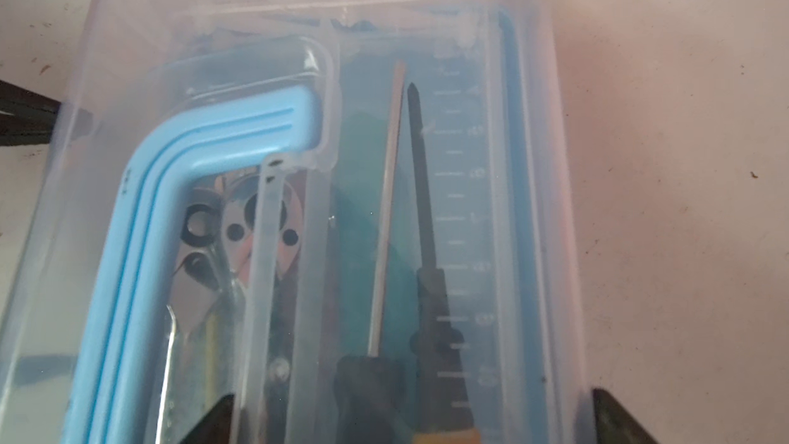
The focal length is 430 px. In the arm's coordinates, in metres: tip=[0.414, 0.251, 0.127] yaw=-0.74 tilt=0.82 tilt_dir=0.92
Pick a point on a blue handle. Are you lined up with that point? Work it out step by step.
Blue handle: pixel (138, 256)
Where the gripper would land, going straight down: (427, 375)
Error right in the image ≈ -0.066 m
Error up in the image ≈ 0.033 m
Image right, in the arm's axes = (cos(yaw), sin(yaw)) = (cos(-0.74), sin(-0.74)) = (0.738, -0.674)
Image up, in the arm's axes = (-sin(yaw), cos(yaw)) = (0.674, 0.738)
Move = error right × image right + error up × image up = -0.066 × (0.738, -0.674) + 0.033 × (0.674, 0.738) = (-0.026, 0.069) m
Target = tip + move = (0.414, 0.251) + (-0.026, 0.069) = (0.388, 0.320) m
Length of the move = √((-0.026)² + 0.069²) = 0.074 m
Lined up (within 0.02 m)? 0.074 ≥ 0.02, so no
